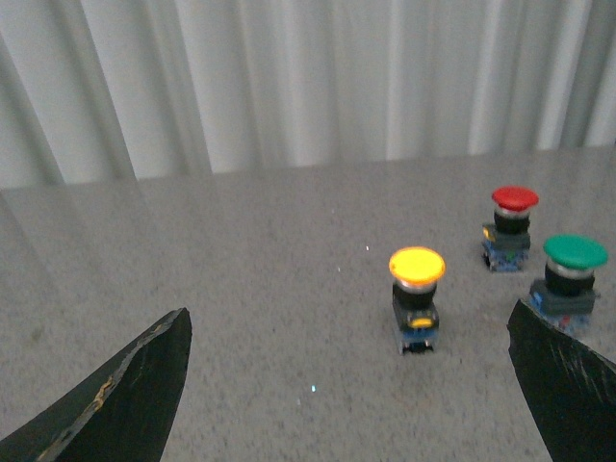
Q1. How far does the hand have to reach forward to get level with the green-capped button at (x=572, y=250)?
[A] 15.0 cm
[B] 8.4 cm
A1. [A] 15.0 cm

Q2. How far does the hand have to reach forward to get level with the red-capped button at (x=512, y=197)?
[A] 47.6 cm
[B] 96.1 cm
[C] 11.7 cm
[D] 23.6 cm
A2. [D] 23.6 cm

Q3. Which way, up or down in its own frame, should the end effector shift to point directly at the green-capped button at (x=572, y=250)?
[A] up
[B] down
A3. [B] down

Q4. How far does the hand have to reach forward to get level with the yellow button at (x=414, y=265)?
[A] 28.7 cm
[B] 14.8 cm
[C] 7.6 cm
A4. [B] 14.8 cm

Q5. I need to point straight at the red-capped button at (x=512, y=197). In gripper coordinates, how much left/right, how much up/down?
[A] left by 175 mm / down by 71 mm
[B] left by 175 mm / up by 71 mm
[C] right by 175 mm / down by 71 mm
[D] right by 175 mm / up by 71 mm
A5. [C] right by 175 mm / down by 71 mm

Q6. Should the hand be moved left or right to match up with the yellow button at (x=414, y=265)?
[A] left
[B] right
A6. [B] right

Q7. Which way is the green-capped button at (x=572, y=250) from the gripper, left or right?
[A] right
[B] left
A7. [A] right

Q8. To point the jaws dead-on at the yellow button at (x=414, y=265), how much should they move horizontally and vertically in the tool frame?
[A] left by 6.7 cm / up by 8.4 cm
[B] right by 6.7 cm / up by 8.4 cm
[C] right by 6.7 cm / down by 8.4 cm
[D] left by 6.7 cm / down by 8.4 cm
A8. [C] right by 6.7 cm / down by 8.4 cm

